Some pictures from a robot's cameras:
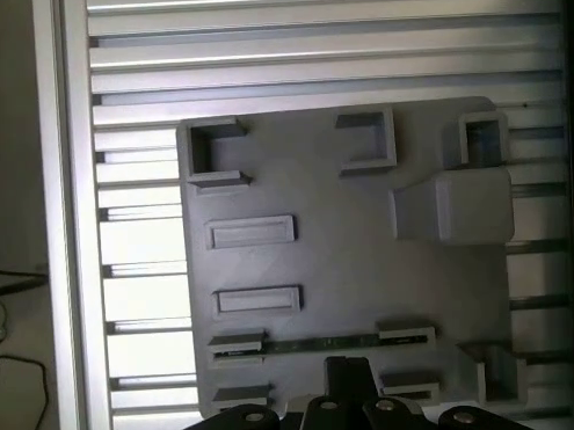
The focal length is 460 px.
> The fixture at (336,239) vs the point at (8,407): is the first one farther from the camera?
nope
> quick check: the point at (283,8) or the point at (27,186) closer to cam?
the point at (283,8)
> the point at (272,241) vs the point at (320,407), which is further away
the point at (272,241)
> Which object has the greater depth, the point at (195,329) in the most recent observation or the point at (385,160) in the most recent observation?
the point at (195,329) in the most recent observation
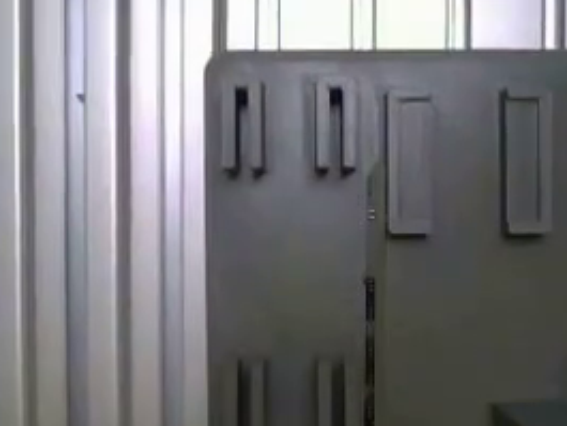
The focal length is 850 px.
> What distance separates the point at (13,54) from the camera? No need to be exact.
approx. 35 centimeters
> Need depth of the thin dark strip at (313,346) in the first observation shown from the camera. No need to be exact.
approx. 30 centimeters
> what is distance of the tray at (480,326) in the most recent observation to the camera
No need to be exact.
approx. 34 centimeters
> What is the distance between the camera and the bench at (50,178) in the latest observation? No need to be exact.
approx. 35 centimeters
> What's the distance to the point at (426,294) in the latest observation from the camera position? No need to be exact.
approx. 34 centimeters
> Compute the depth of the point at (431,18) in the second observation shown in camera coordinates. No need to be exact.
approx. 35 centimeters
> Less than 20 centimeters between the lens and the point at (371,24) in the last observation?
nope
